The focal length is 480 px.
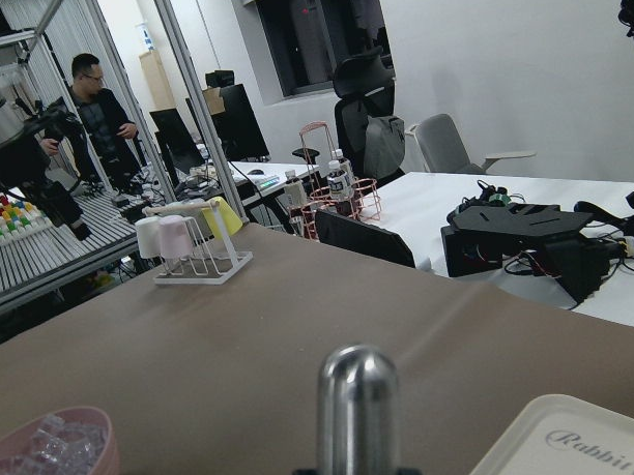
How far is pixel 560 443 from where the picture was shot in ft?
1.563

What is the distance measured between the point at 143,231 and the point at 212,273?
189mm

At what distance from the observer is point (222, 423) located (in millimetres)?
650

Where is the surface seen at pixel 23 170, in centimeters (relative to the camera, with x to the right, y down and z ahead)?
(-40.8, -9.4, 66.2)

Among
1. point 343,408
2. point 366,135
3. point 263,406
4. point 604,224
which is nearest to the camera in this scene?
point 343,408

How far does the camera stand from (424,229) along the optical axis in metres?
1.293

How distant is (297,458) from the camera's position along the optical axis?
0.558m

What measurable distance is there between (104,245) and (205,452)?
137.5cm

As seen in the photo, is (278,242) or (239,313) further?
(278,242)

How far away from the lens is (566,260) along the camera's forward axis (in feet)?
2.619

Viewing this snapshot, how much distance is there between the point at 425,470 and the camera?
0.495 m

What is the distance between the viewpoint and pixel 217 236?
1143 millimetres

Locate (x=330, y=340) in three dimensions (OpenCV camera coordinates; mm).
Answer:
(22, 163, 756)

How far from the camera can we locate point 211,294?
104.5 centimetres

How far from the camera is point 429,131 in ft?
6.003

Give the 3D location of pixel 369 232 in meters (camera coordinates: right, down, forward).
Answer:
(0.111, -0.011, 1.018)

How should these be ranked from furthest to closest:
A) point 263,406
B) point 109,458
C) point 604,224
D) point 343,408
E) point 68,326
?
point 68,326 → point 604,224 → point 263,406 → point 109,458 → point 343,408

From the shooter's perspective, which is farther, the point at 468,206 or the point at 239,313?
the point at 468,206

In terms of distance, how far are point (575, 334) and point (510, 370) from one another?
0.104 meters

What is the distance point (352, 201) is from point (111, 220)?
125.9cm

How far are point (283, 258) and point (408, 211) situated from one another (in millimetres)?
499

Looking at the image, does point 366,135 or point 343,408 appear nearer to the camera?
point 343,408

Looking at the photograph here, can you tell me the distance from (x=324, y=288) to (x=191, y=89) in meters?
0.722
